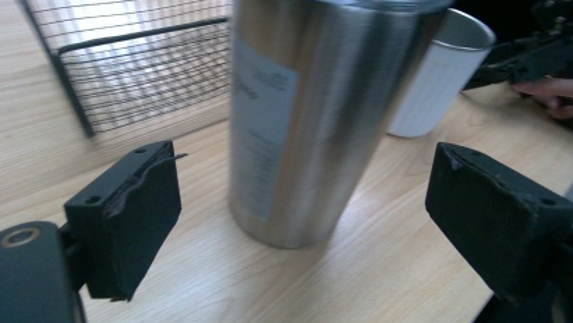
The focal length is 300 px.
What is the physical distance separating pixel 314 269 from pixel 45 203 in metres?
0.19

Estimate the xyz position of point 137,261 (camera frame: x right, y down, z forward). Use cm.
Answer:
(-3.6, 2.4, 7.3)

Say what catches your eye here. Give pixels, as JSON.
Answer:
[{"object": "lid", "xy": [388, 0]}]

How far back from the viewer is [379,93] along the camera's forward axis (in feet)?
0.39

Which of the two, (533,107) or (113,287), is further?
(533,107)

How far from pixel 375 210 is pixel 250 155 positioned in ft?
0.43

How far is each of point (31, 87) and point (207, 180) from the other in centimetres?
20.3

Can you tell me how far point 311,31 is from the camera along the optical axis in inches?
3.85

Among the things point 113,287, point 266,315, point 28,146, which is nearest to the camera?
point 113,287

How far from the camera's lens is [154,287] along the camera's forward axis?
183 mm

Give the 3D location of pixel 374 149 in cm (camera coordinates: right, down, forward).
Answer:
(4.5, -0.6, 15.6)

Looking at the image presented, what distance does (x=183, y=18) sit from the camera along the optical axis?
1.346 ft

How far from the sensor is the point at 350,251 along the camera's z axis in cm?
21.4

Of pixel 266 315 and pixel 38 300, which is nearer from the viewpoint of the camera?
pixel 38 300

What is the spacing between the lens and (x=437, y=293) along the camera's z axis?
0.660ft

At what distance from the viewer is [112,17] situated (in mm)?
388

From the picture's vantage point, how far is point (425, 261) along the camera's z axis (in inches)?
8.48

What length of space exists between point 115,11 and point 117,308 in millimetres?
387
